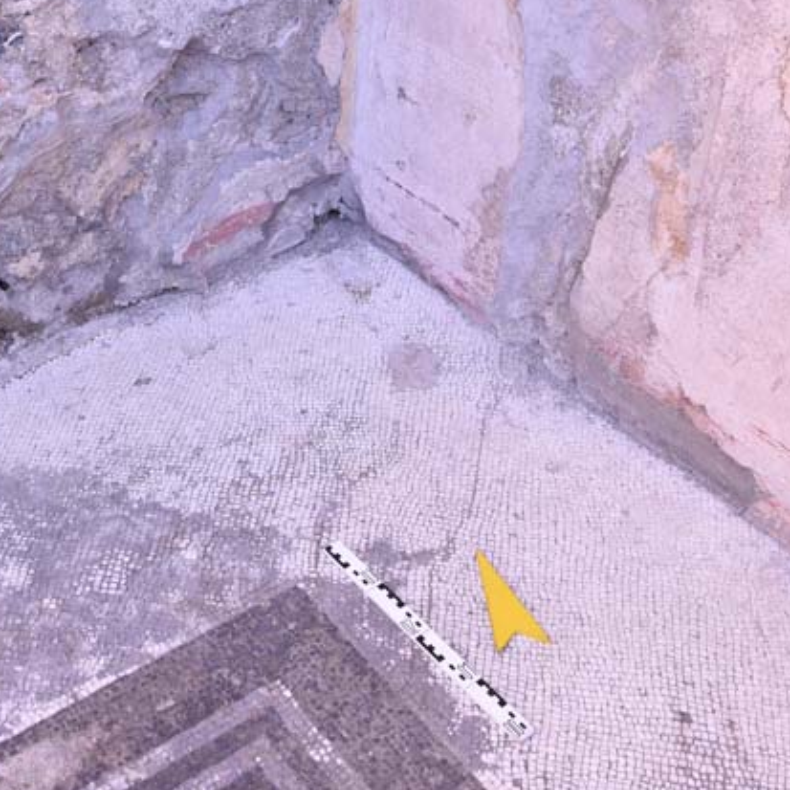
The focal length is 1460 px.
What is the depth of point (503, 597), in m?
1.479
